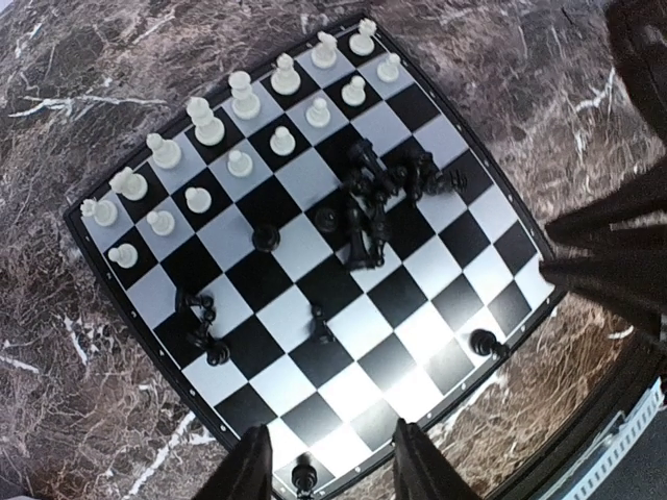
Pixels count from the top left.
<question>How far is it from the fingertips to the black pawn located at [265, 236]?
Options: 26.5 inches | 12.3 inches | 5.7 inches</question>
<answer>5.7 inches</answer>
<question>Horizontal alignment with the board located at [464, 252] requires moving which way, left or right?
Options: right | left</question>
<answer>right</answer>
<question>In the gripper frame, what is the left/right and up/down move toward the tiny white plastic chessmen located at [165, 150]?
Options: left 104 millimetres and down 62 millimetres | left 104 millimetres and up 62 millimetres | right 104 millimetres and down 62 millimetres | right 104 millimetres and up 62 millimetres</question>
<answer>left 104 millimetres and up 62 millimetres</answer>
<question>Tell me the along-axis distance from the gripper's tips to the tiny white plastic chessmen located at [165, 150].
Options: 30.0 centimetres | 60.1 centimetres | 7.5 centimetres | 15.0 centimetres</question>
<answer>15.0 centimetres</answer>
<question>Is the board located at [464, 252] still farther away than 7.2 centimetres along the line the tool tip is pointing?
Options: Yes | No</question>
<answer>Yes</answer>
